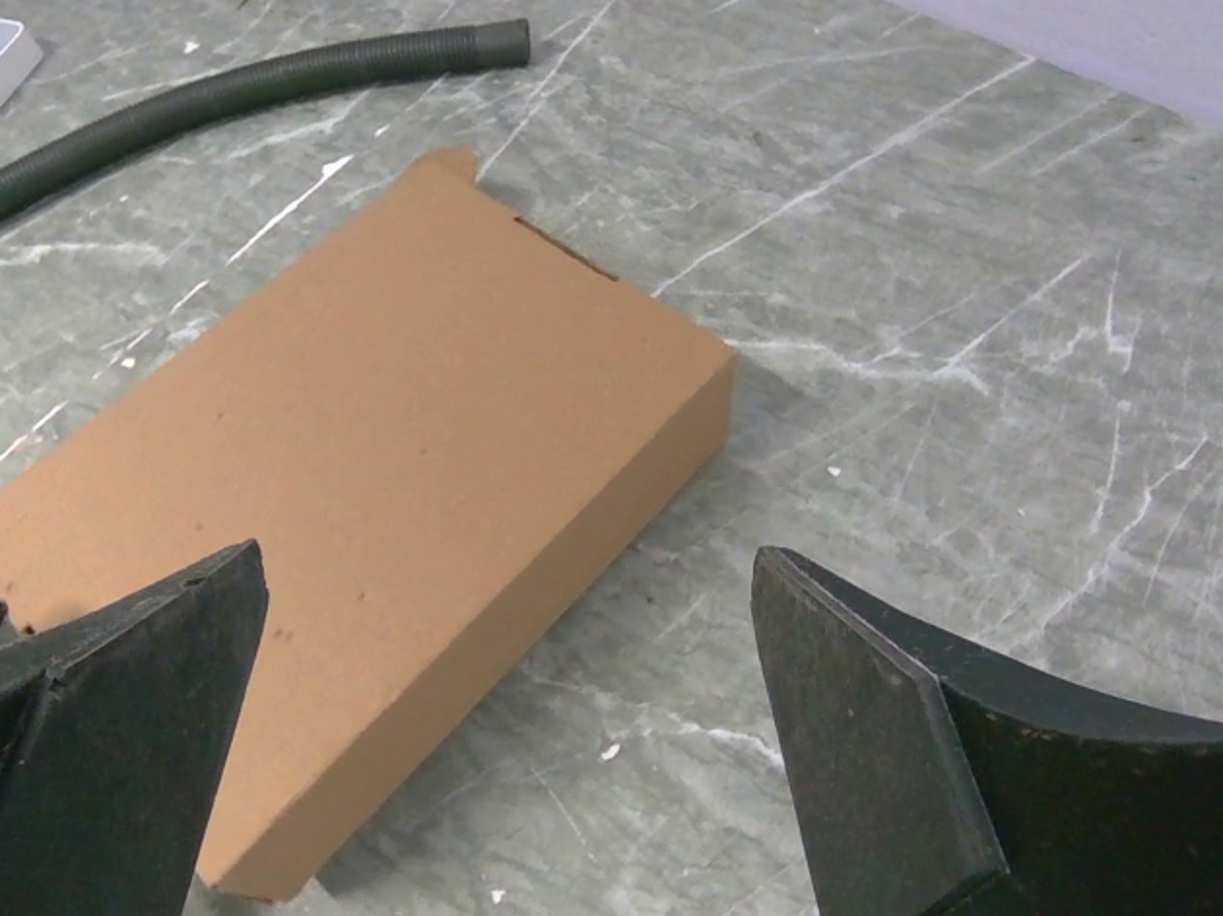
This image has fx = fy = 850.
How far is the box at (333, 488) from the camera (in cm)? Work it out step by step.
Real size ≈ 19.0 cm
Endpoints: (186, 348), (515, 660)
Apparent size = √((515 − 186)² + (660 − 348)²) = 453 px
Depth = focal length × real size ÷ apparent size = 850 × 19.0 ÷ 453 = 35.7 cm
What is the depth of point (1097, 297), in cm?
38.4
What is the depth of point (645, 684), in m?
0.341
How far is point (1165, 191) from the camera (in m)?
0.404
